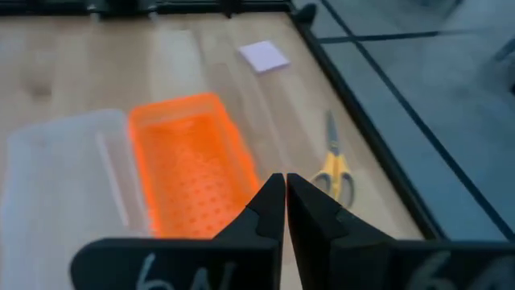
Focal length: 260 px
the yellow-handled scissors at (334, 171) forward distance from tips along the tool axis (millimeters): 272
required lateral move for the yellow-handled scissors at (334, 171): right
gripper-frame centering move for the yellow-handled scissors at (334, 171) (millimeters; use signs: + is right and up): [111, -125]
